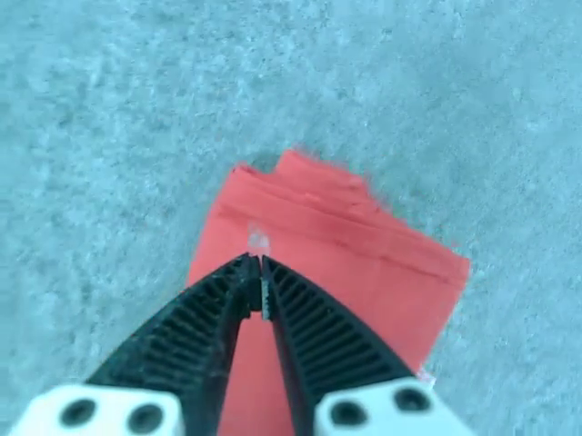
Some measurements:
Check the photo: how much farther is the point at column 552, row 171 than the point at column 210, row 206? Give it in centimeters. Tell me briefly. It's 7.4 cm deeper.
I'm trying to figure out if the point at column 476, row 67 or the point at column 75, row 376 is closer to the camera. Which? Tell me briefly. The point at column 75, row 376.
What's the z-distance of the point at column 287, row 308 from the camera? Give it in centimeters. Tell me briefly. The camera is 11.0 cm from the point at column 287, row 308.
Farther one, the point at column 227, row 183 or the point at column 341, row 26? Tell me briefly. The point at column 341, row 26 is further away.
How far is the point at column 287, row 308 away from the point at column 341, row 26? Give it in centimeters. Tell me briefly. It's about 19.5 cm.
